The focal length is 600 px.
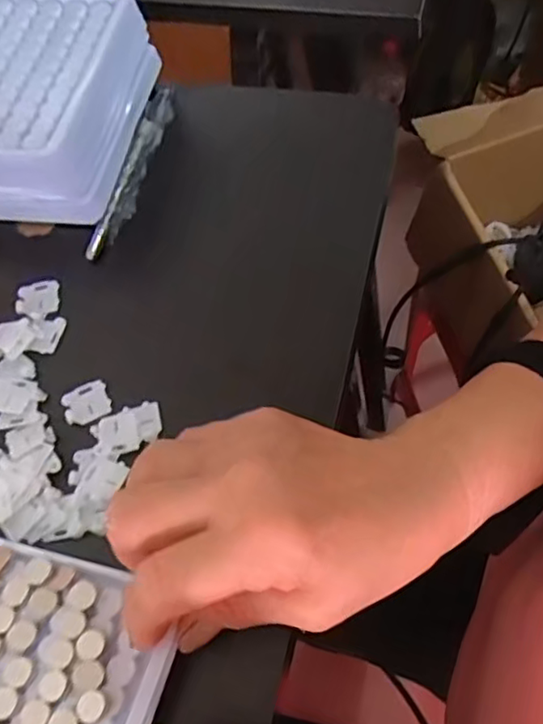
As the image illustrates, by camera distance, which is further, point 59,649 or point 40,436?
point 40,436

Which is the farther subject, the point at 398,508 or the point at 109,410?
the point at 109,410

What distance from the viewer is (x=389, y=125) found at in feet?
1.338

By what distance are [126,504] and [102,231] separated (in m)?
0.205

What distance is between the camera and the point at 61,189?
0.360m

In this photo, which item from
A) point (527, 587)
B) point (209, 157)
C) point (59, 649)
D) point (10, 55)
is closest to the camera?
point (59, 649)

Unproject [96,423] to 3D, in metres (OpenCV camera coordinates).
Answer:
(-0.081, 0.034, 0.315)

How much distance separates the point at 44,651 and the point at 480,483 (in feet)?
0.618

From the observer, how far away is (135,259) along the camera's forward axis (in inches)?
20.70

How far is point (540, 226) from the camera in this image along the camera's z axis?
691mm

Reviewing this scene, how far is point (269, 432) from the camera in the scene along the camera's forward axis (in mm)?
229

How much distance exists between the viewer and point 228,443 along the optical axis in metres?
0.230

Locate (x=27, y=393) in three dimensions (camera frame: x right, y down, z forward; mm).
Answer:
(-117, 20, 334)

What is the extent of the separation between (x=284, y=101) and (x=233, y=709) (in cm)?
36.0

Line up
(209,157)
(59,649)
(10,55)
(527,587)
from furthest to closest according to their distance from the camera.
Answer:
1. (209,157)
2. (10,55)
3. (527,587)
4. (59,649)

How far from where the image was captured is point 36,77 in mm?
375

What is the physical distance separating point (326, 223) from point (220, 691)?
13.35 inches

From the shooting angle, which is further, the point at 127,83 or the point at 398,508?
the point at 127,83

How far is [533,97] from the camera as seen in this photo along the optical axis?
0.645 metres

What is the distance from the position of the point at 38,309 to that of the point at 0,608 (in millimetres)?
161

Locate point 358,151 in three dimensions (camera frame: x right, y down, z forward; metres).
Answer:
(0.065, -0.139, 0.429)

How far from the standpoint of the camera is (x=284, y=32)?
45.3cm

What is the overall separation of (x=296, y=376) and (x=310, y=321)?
0.190 feet
